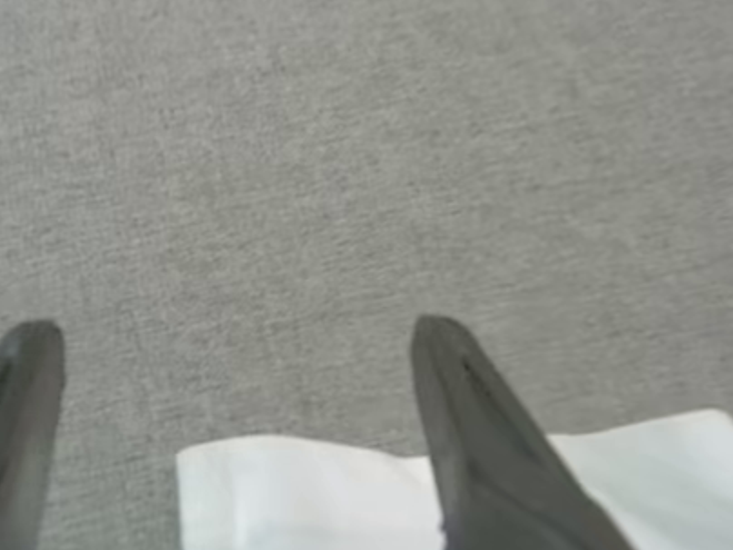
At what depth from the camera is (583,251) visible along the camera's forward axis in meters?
0.190

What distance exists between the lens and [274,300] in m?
0.174

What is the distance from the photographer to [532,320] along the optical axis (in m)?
0.181

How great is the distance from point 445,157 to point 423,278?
31 mm

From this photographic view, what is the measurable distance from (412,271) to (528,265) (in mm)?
24

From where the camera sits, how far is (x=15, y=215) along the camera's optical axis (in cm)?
17.4

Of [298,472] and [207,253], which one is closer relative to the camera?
[298,472]

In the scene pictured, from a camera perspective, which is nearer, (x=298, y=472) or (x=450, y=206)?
(x=298, y=472)

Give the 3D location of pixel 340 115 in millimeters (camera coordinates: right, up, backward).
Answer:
(-6, 35, -198)

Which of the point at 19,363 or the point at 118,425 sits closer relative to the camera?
the point at 19,363

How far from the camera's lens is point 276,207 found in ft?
0.604

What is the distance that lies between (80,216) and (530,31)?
0.116 m

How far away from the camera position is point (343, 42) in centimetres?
21.0

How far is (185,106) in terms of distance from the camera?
194mm

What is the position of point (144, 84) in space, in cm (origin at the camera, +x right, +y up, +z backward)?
(-5.0, 4.3, -19.5)

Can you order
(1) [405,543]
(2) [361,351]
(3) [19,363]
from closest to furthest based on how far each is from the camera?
1. (3) [19,363]
2. (1) [405,543]
3. (2) [361,351]

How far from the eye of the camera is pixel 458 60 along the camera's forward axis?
0.694 ft

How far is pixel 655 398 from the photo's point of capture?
0.583 feet

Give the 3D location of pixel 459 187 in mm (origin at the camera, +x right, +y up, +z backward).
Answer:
(19, 18, -193)

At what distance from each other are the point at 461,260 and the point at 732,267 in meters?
0.056

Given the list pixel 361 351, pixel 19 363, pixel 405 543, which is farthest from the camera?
pixel 361 351

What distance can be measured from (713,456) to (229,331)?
0.086 meters

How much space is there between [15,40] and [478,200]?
0.111 m
